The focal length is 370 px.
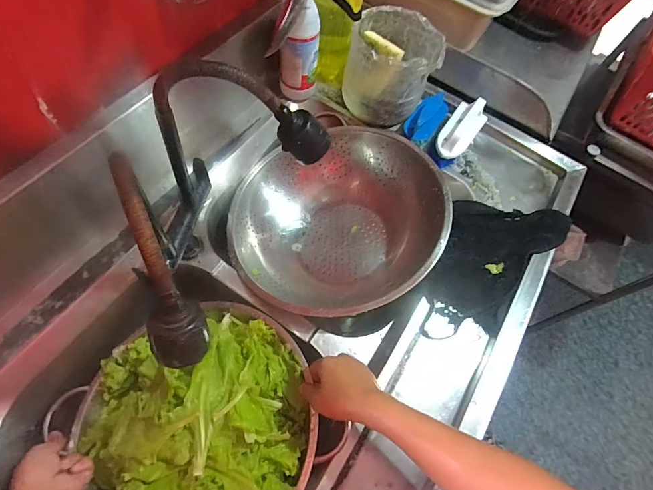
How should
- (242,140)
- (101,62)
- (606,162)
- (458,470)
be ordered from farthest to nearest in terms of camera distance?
(606,162) > (242,140) > (101,62) > (458,470)

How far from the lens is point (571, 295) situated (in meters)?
1.529

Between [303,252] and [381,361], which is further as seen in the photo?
[303,252]

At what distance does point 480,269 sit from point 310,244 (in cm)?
30.3

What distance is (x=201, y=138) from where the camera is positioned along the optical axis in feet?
2.030

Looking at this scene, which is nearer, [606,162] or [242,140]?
[242,140]

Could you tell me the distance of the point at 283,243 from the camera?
28.10 inches

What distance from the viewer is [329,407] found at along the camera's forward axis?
1.411 ft

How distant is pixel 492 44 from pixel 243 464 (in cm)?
95.3

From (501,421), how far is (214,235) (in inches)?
48.01

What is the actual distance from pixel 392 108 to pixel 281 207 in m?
0.276

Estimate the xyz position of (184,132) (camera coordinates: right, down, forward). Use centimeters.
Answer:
(-22.7, -18.0, 59.1)

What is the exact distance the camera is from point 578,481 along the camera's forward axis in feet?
4.104

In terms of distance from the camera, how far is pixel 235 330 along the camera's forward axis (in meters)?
0.564

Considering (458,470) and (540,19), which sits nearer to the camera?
(458,470)

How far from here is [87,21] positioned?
0.384 meters

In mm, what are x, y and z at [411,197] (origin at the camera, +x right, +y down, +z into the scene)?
(146, -82, 639)

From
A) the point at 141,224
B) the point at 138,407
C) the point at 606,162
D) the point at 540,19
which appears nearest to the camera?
the point at 141,224

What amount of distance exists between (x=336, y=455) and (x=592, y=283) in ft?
3.395

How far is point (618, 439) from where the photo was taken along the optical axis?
1.336 meters

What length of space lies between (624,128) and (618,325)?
1088mm

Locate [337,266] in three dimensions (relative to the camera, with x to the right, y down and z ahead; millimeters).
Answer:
(20, 40, 683)

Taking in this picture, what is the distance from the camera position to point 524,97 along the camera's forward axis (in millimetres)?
725
